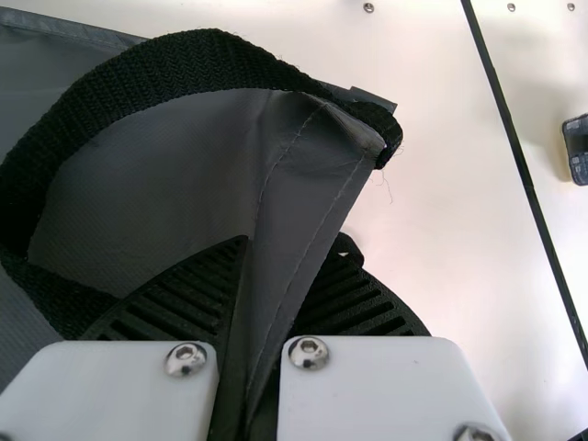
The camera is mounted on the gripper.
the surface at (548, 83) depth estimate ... 504 mm
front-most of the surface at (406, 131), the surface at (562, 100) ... the surface at (406, 131)
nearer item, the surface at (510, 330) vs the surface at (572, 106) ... the surface at (510, 330)
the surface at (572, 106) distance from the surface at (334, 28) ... 369 mm
